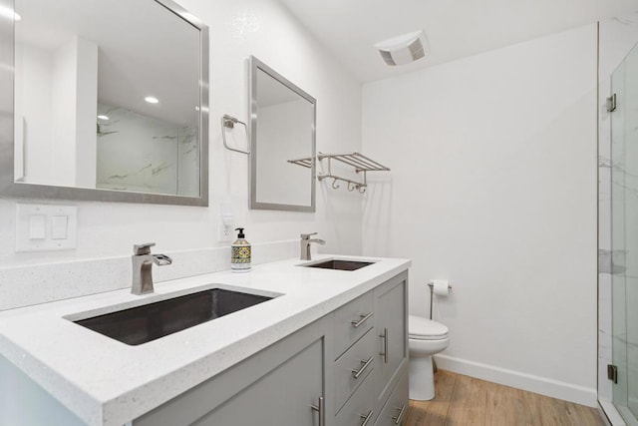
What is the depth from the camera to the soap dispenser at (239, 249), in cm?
127.2
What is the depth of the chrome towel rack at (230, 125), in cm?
136.6
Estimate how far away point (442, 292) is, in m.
2.416
